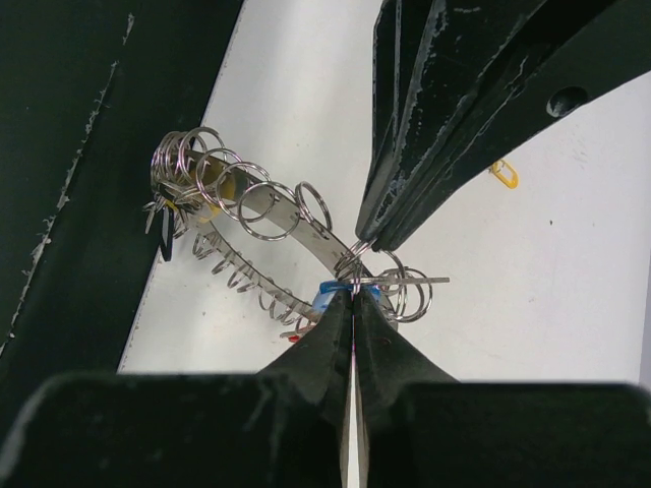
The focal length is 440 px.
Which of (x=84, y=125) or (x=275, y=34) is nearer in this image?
(x=84, y=125)

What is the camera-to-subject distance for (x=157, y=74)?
1.017 ft

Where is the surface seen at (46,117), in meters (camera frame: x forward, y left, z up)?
(0.277, 0.168, 0.077)

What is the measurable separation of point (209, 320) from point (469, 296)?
0.872 feet

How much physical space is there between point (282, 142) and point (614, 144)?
53.9cm

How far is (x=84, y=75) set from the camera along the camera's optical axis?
0.289 meters

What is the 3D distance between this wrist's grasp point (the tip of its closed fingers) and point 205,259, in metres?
0.194

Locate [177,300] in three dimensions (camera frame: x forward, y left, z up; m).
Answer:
(0.307, 0.100, -0.039)

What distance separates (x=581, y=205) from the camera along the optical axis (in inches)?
22.23

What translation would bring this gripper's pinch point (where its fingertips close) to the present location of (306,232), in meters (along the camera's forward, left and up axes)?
(0.015, 0.016, 0.023)

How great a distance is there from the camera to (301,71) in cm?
36.5

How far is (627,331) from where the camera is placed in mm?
605

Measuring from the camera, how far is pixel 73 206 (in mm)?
281

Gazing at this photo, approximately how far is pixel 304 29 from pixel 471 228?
0.251 m

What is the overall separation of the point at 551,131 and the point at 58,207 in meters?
0.536

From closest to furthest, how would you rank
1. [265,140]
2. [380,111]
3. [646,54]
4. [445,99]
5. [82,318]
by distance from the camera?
[646,54]
[445,99]
[380,111]
[82,318]
[265,140]

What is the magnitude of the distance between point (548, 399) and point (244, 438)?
2.2cm

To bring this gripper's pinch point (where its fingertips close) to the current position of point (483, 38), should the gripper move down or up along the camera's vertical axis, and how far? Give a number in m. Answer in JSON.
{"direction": "up", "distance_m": 0.063}

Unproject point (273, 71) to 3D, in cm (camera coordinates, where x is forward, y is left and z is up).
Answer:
(35.2, 4.1, 13.7)

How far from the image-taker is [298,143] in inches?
14.16

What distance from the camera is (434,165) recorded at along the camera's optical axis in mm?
123

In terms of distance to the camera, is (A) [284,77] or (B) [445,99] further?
(A) [284,77]

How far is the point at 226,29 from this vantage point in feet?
1.102

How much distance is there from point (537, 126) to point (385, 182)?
0.046 m

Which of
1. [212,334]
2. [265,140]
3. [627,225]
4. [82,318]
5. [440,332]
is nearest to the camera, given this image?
[82,318]

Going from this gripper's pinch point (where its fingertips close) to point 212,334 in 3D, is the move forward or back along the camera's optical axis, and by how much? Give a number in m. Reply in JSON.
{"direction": "forward", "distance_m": 0.168}

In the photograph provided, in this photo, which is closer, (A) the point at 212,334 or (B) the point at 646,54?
(B) the point at 646,54
